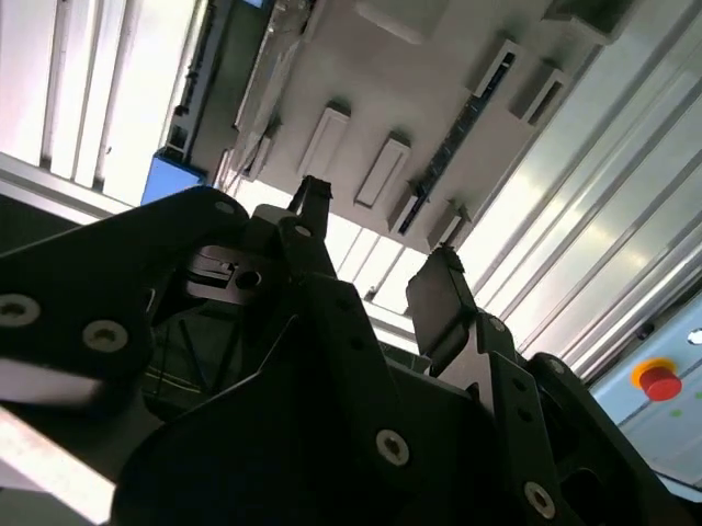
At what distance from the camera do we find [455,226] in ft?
1.037

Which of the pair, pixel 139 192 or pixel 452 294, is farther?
pixel 139 192

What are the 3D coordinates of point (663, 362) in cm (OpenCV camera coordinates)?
(27.5, 8.9, 37.7)

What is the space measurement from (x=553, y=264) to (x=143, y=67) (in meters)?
0.349

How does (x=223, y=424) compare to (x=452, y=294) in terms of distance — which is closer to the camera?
(x=223, y=424)

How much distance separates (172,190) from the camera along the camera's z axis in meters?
0.169

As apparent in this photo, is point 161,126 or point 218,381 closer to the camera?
point 161,126

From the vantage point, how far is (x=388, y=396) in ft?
0.235

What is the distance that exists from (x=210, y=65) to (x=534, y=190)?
0.872 feet

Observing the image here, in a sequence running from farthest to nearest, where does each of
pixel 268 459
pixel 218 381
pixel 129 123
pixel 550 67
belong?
pixel 218 381
pixel 129 123
pixel 550 67
pixel 268 459

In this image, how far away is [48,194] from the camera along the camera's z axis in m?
0.346

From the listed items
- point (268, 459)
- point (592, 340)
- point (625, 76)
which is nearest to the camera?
point (268, 459)

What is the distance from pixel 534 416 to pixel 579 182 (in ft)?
0.965

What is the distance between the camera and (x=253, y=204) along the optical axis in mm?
347

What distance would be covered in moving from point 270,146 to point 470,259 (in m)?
0.188

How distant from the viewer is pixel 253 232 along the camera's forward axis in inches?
4.37

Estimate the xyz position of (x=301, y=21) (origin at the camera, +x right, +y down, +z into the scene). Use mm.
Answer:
(-24, -121, 218)

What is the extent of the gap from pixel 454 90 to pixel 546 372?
228mm

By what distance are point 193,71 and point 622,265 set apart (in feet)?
1.193

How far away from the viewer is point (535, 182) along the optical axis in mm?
330

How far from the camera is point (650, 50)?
0.921 feet

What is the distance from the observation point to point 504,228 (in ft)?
1.152

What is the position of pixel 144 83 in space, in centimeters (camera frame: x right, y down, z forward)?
(-14.2, -12.3, 30.0)
